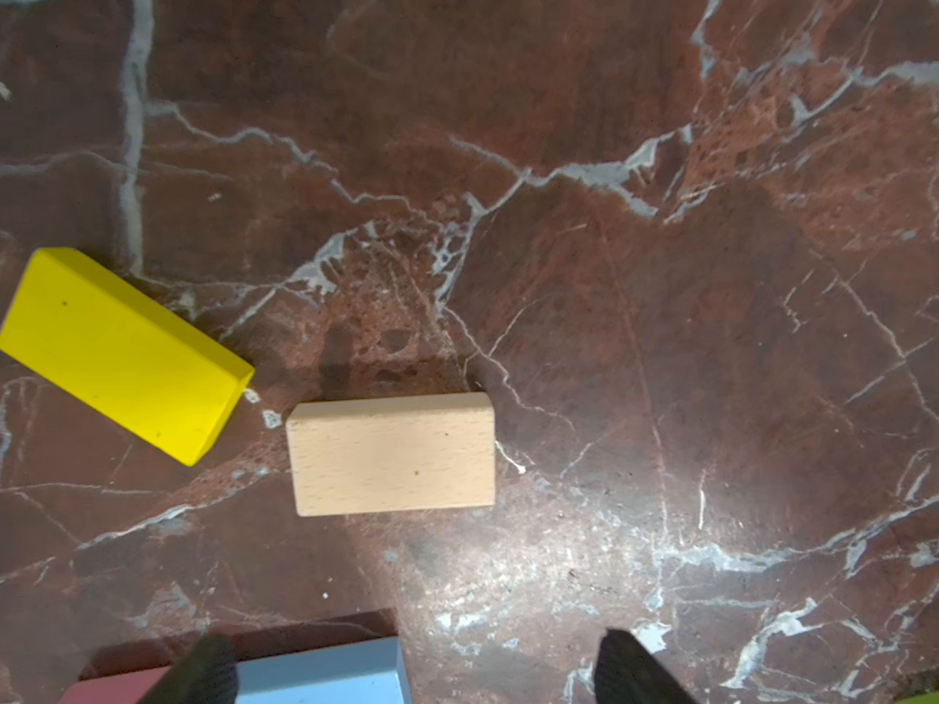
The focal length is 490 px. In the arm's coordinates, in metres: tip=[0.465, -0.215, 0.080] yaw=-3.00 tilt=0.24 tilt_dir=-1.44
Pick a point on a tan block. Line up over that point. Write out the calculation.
Tan block: pixel (382, 454)
Where the gripper would land: (414, 520)
Error right in the image ≈ -0.009 m
Error up in the image ≈ 0.020 m
Image right, in the arm's axes = (cos(yaw), sin(yaw)) = (cos(-3.00), sin(-3.00)) = (-0.990, -0.141)
Image up, in the arm's axes = (-sin(yaw), cos(yaw)) = (0.141, -0.990)
Move = error right × image right + error up × image up = -0.009 × (-0.990, -0.141) + 0.020 × (0.141, -0.990) = (0.012, -0.019) m
New position = tip + move = (0.465, -0.215) + (0.012, -0.019) = (0.477, -0.234) m
Length of the move = √(0.012² + (-0.019)²) = 0.022 m
Lined up before moving (within 0.02 m)? 0.022 ≥ 0.02, so no
